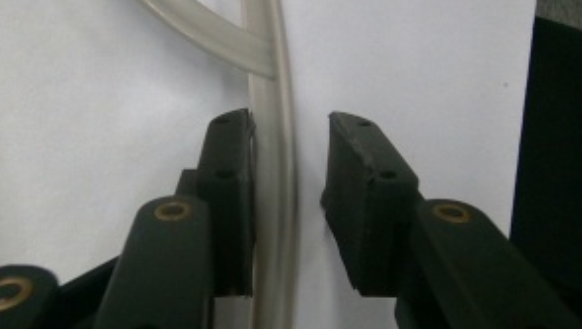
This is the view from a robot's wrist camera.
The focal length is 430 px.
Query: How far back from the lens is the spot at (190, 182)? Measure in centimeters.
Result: 8.5 cm
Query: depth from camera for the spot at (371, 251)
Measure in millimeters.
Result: 80 mm
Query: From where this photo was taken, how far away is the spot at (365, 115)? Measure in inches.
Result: 4.6 in
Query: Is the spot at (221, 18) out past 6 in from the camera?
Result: Nope
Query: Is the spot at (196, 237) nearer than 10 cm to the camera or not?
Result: Yep
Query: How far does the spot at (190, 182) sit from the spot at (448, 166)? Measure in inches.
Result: 2.8 in
